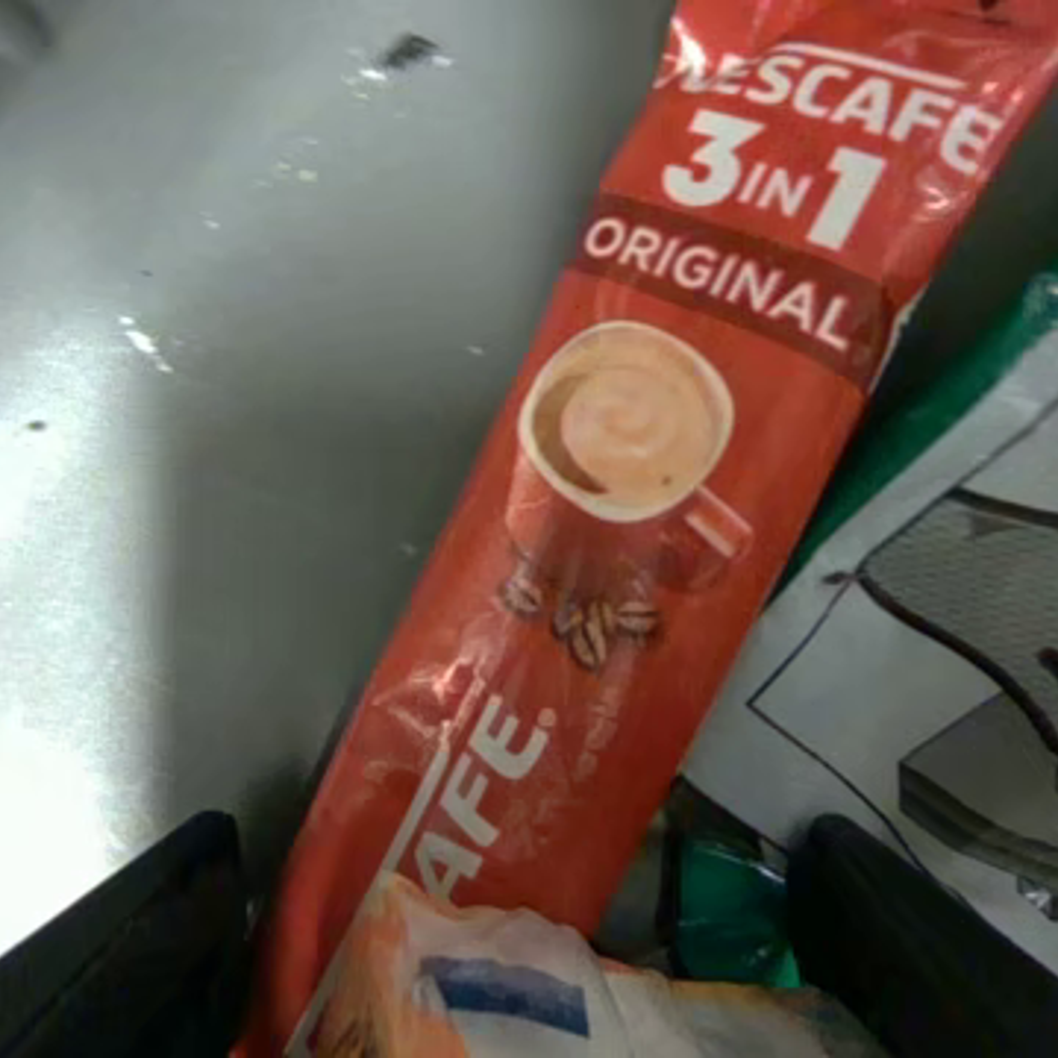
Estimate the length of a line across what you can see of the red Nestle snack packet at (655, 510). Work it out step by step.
Real size ≈ 2.6 cm
Opposite edges: (498, 423), (773, 576)
Size in the image = sqrt((773 - 498)^2 + (576 - 423)^2) = 315 px
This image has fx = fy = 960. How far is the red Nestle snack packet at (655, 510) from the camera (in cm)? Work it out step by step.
Distance = focal length * real size / size in the image = 960 * 2.6 / 315 = 7.9 cm
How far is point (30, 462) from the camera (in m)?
0.096
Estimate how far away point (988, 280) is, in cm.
9.0
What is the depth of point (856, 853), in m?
0.081
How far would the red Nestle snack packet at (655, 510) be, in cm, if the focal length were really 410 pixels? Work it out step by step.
Distance = focal length * real size / size in the image = 410 * 2.6 / 315 = 3.4 cm
